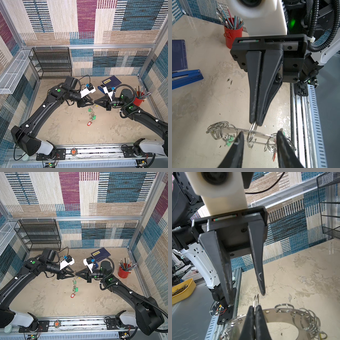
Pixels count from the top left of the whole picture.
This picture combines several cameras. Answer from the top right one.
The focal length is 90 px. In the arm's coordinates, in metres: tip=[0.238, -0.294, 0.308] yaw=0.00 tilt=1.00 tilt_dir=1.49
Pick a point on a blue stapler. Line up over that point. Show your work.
Blue stapler: at (179, 80)
Where the gripper would land: (248, 138)
Error right in the picture ≈ -0.282 m
Error up in the picture ≈ 0.186 m
Picture right, in the arm's axes = (cos(yaw), sin(yaw)) = (cos(0.00), sin(0.00)) = (1.000, 0.000)
Picture up, in the arm's axes = (-sin(yaw), cos(yaw)) = (0.000, 1.000)
Move = error right × picture right + error up × picture up = -0.282 × (1.000, 0.000) + 0.186 × (0.000, 1.000) = (-0.282, 0.186) m
Goal = tip + move = (0.238, -0.294) + (-0.282, 0.186) = (-0.044, -0.108) m
Length of the move = √((-0.282)² + 0.186²) = 0.338 m
Lined up before moving (within 0.02 m)? 0.338 ≥ 0.02, so no
